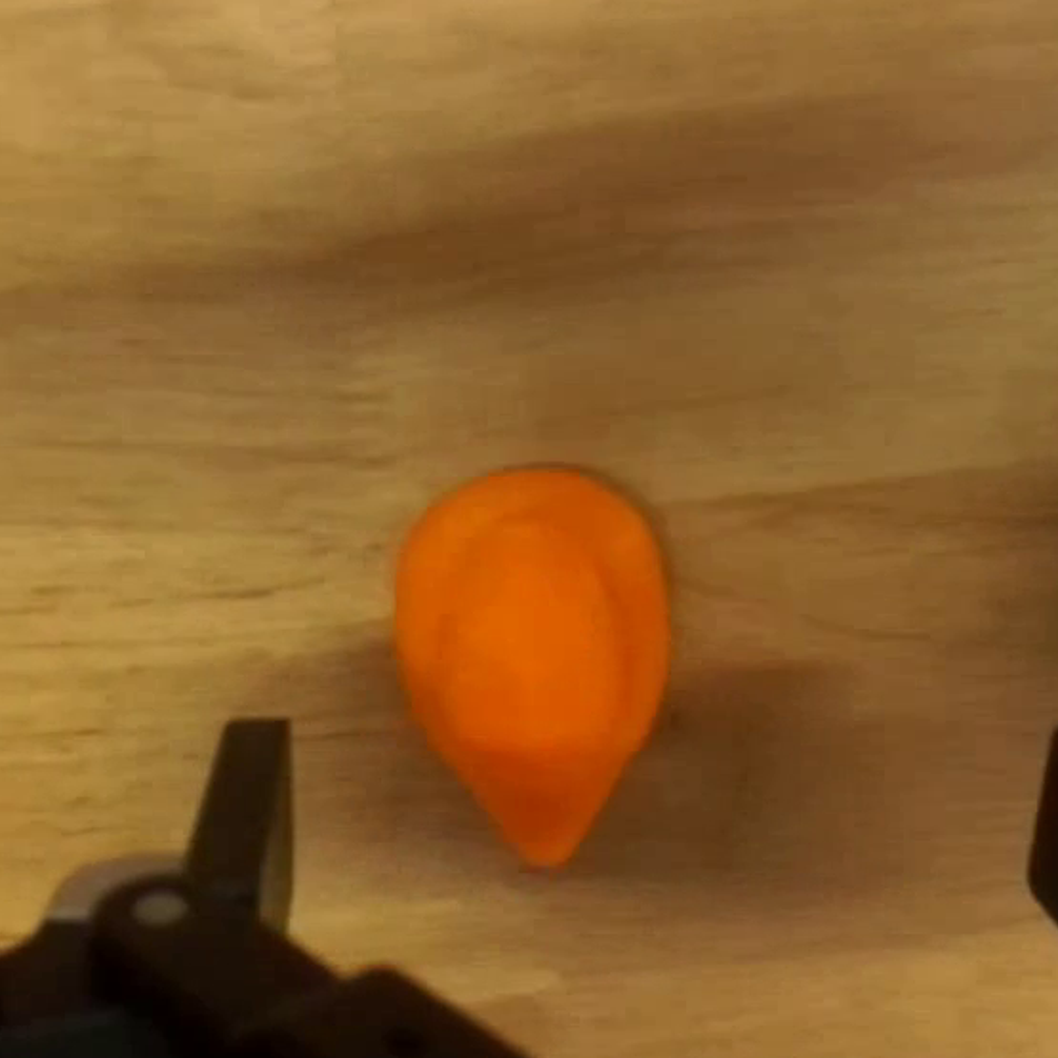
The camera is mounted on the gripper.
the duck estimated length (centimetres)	5.5
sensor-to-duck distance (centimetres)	17.8
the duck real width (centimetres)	3.7
